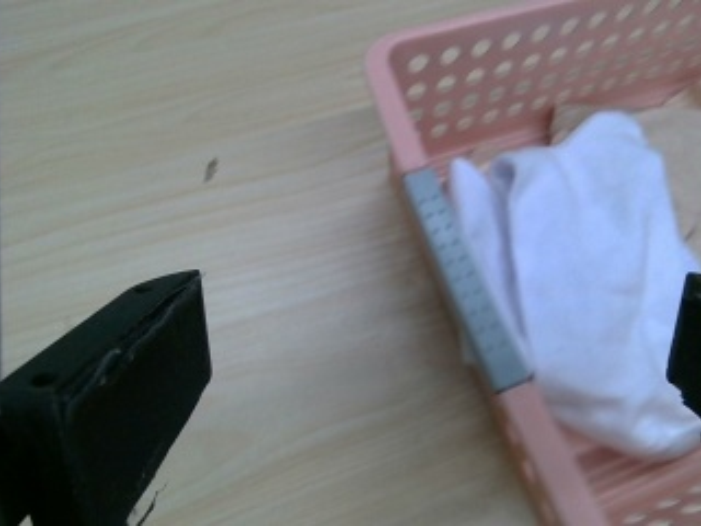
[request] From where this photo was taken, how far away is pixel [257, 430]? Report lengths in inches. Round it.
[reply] 8 in.
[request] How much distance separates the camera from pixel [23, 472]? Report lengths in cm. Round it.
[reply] That's 6 cm.
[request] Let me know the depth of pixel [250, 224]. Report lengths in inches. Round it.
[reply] I'd say 10 in.
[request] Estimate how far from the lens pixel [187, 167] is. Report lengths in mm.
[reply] 274 mm.
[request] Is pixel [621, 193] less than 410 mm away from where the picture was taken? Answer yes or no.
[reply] yes
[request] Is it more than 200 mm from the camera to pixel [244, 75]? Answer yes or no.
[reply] yes
